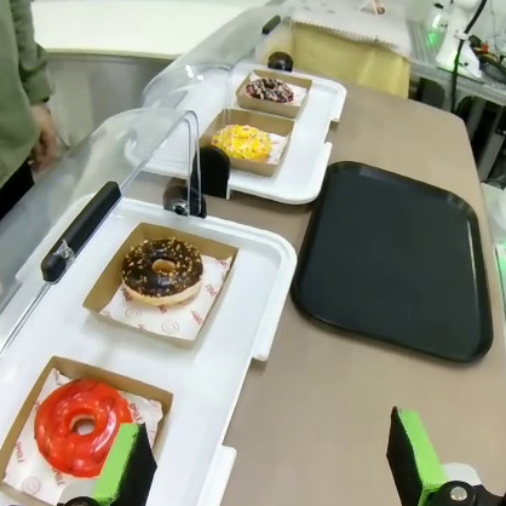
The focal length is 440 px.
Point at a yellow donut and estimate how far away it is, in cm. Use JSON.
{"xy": [242, 142], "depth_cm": 65.6}
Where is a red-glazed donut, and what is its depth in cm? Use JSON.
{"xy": [79, 454], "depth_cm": 33.9}
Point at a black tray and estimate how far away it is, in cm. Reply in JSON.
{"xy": [394, 270], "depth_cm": 55.8}
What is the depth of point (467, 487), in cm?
8.6
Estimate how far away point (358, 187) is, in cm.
67.0
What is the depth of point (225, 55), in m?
0.55
